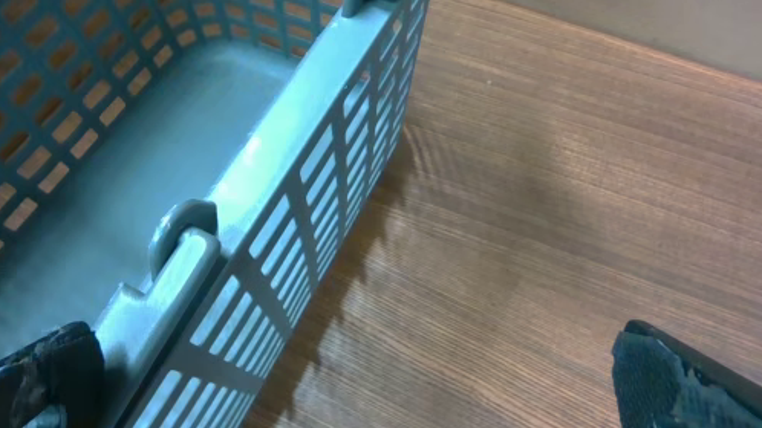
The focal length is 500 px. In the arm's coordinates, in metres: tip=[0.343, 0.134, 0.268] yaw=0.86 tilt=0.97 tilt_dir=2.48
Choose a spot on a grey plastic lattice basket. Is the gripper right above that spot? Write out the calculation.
Grey plastic lattice basket: pixel (65, 8)
Going straight down, the gripper lands at: (384, 423)
Offset right in the image ≈ -0.225 m
Offset up in the image ≈ 0.258 m
Image right, in the arm's axes = (cos(yaw), sin(yaw)) = (cos(0.86), sin(0.86)) = (0.652, 0.758)
Image up, in the arm's axes = (-sin(yaw), cos(yaw)) = (-0.758, 0.652)
Move = offset right * image right + offset up * image up = -0.225 * (0.652, 0.758) + 0.258 * (-0.758, 0.652) = (-0.342, -0.002) m
Target = tip + move = (0.343, 0.134) + (-0.342, -0.002) = (0.001, 0.132) m
Length of the move = sqrt((-0.342)^2 + (-0.002)^2) = 0.342 m
Lined up (within 0.02 m)? 0.342 >= 0.02, so no
